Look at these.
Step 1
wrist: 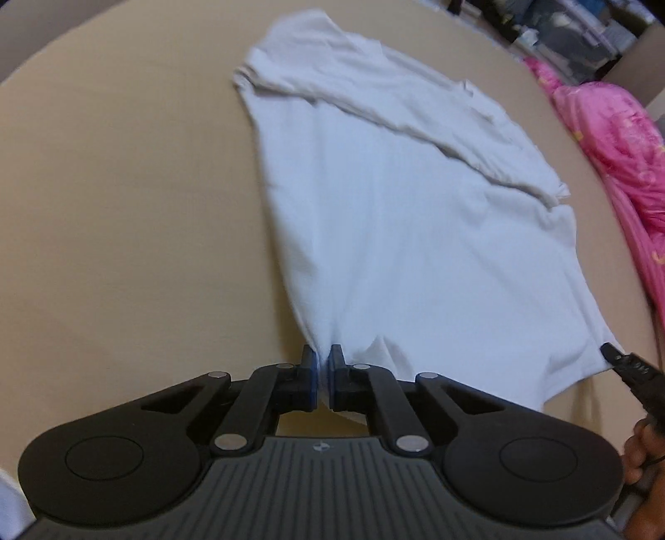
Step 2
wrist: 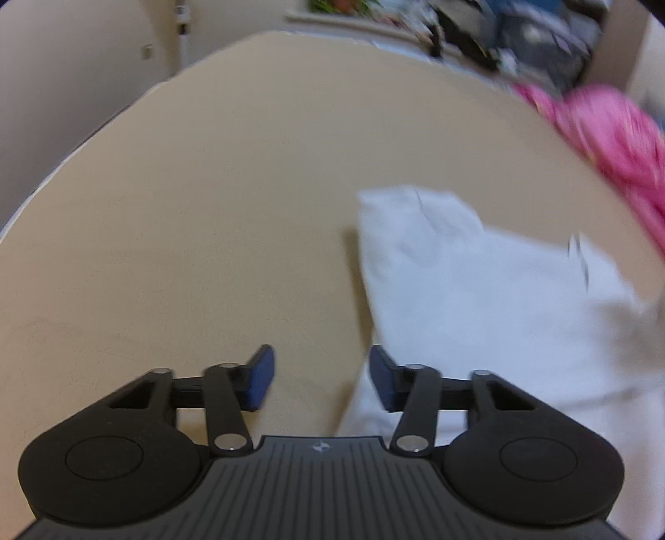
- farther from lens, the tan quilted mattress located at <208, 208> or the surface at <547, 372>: tan quilted mattress located at <208, 208>
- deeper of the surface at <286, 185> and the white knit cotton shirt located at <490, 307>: surface at <286, 185>
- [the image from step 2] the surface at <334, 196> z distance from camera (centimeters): 32.5
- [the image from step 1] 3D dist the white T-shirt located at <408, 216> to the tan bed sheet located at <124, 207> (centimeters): 20.8
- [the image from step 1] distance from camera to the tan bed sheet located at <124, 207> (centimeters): 17.9
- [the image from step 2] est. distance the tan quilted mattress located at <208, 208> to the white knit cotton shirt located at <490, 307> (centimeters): 29.0
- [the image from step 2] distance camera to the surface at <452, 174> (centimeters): 40.9
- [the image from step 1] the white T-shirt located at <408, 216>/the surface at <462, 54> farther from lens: surface at <462, 54>
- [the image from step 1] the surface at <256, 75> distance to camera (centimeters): 23.8
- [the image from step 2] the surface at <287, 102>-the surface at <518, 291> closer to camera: surface at <518, 291>
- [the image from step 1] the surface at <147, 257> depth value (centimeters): 17.3
